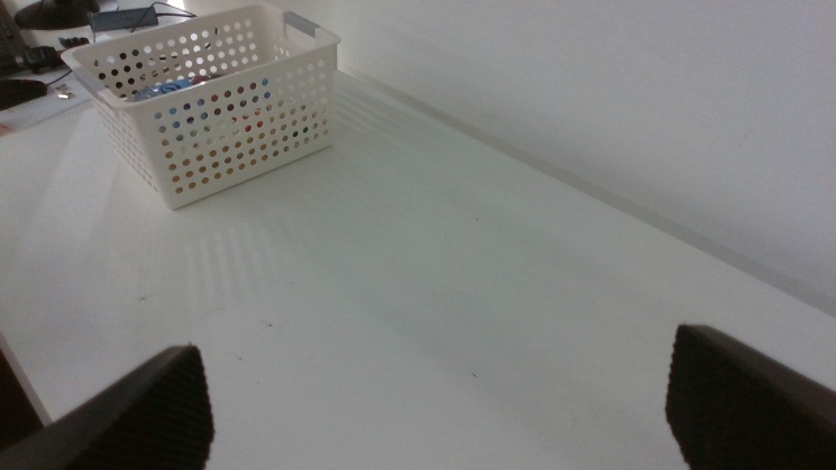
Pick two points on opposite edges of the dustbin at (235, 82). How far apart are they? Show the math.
Physical size ≈ 28.1 cm
Edge pixels: (110, 134), (338, 40)
Apparent size = √((338 − 110)² + (134 − 40)²) = 247 px
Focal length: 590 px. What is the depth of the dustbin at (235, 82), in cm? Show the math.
Distance from the camera = focal length × physical size / apparent size = 590 × 28.1 / 247 = 67.1 cm
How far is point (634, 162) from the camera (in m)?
0.717
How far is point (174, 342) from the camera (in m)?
0.538
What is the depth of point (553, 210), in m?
0.699
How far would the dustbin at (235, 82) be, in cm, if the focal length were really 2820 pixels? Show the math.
Distance from the camera = focal length × physical size / apparent size = 2820 × 28.1 / 247 = 320.8 cm
